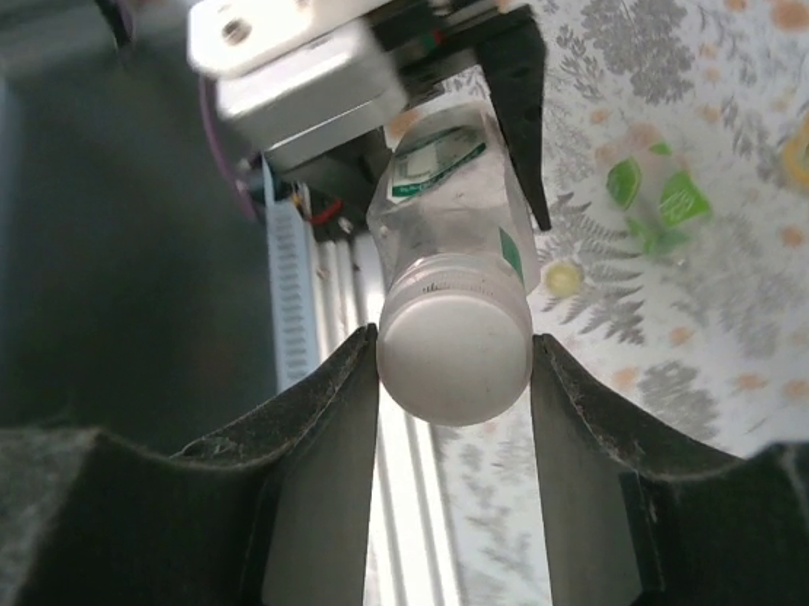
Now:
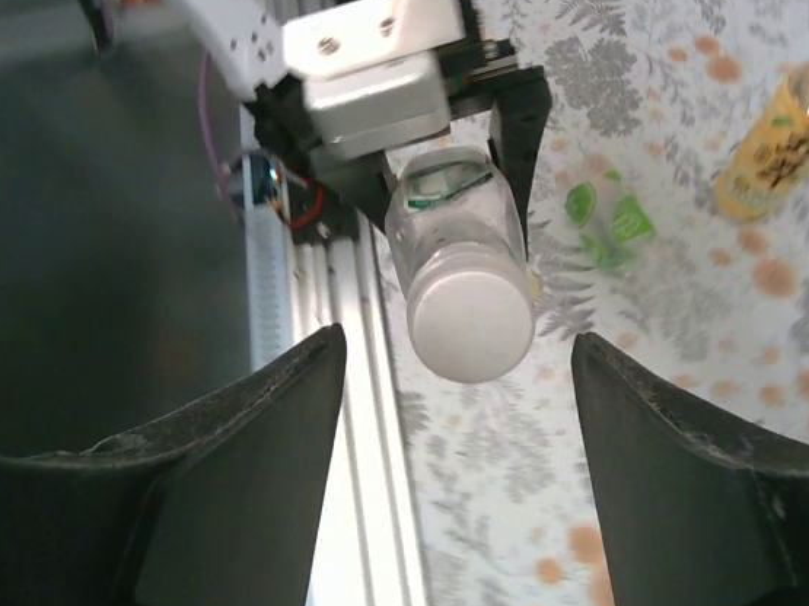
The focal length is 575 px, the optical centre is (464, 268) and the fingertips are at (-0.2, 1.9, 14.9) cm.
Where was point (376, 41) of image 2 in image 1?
[292, 17]
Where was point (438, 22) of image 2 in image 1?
out of view
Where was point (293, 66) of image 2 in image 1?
[201, 63]
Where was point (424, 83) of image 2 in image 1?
[358, 64]
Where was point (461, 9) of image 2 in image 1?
out of view
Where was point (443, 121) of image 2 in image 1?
[398, 104]
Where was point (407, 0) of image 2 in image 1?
out of view
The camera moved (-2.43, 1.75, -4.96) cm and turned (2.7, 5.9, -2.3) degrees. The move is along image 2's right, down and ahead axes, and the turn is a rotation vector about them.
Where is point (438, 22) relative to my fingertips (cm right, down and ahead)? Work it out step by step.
Same point in image 1: out of view, so can't triangulate
Depth by eye ≈ 16.6 cm
Right of the camera = (x − centre x) × depth ÷ focal length = (438 − 464) × 16.6 ÷ 575 = -0.8 cm
Down from the camera = (y − centre y) × depth ÷ focal length = (22 − 268) × 16.6 ÷ 575 = -7.1 cm
Offset = (right, down, depth) − fingertips = (-0.8, -7.1, 16.6) − (-0.2, 1.9, 14.9) = (-0.6, -9.0, 1.7) cm
Between the fingers? no
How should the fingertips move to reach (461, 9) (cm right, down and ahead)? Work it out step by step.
Same point in image 1: out of view, so can't triangulate
Depth by eye ≈ 16.7 cm
Right of the camera = (x − centre x) × depth ÷ focal length = (461 − 464) × 16.7 ÷ 575 = -0.1 cm
Down from the camera = (y − centre y) × depth ÷ focal length = (9 − 268) × 16.7 ÷ 575 = -7.5 cm
Offset = (right, down, depth) − fingertips = (-0.1, -7.5, 16.7) − (-0.2, 1.9, 14.9) = (0.1, -9.4, 1.8) cm
Between the fingers? no
